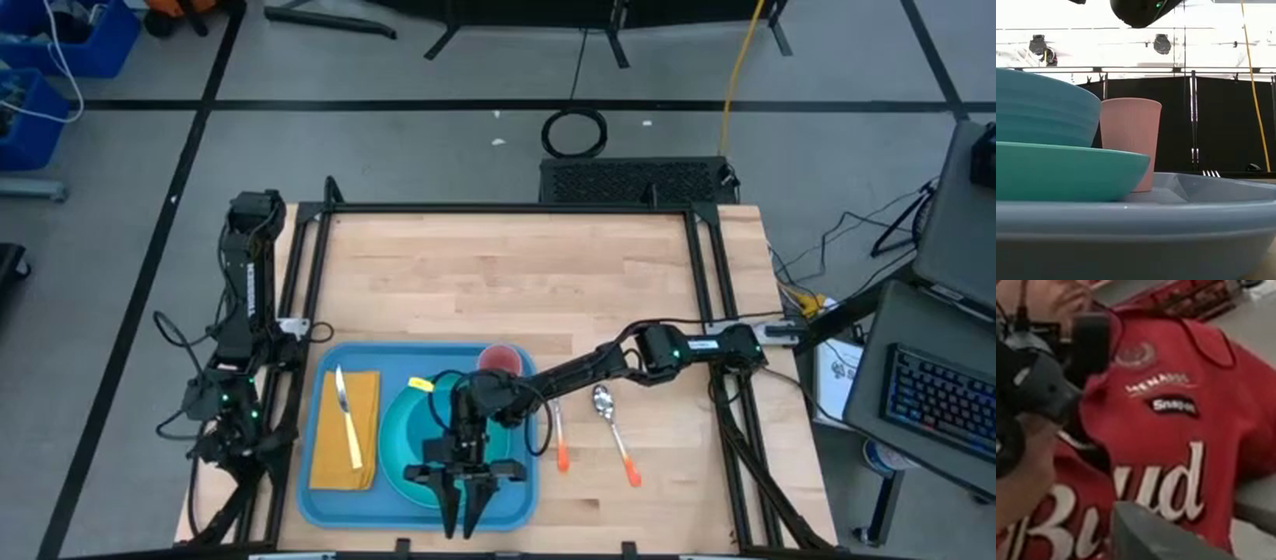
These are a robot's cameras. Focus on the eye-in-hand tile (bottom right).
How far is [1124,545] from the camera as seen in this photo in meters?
0.098

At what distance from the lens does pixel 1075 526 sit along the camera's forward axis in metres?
0.643

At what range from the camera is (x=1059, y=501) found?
2.103ft

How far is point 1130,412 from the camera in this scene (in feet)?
2.388

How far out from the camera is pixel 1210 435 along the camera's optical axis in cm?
75.3

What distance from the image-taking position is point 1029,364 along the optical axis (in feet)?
1.503

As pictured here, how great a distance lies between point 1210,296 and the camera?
6.128 m

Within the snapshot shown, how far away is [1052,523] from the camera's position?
0.635 meters

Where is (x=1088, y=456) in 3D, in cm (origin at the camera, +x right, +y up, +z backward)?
(-5.5, -4.0, -68.1)

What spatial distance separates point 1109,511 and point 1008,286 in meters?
0.272

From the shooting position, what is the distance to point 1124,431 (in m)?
0.711

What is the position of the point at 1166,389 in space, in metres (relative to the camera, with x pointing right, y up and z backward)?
(0.031, 0.036, -0.758)

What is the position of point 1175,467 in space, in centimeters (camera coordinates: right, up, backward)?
(3.9, -5.3, -71.4)
